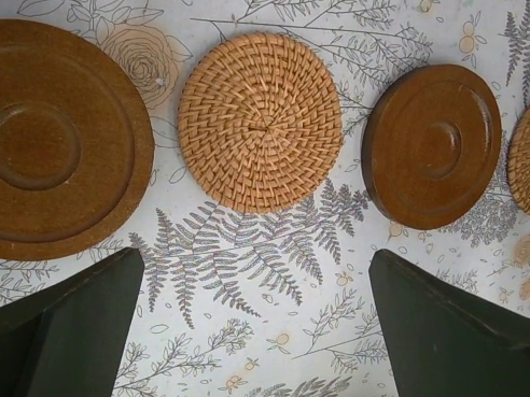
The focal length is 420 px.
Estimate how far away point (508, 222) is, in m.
0.333
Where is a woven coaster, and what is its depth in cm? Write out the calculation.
Location: (259, 108)
Opposite edges: (260, 33), (260, 212)
Size in pixels = 212 - 33 = 179 px
Actual size: about 9.7 cm
Distance from the camera = focal length * actual size / size in pixels = 420 * 9.7 / 179 = 22.8 cm
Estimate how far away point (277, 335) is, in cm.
27.7
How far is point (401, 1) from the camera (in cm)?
25.1
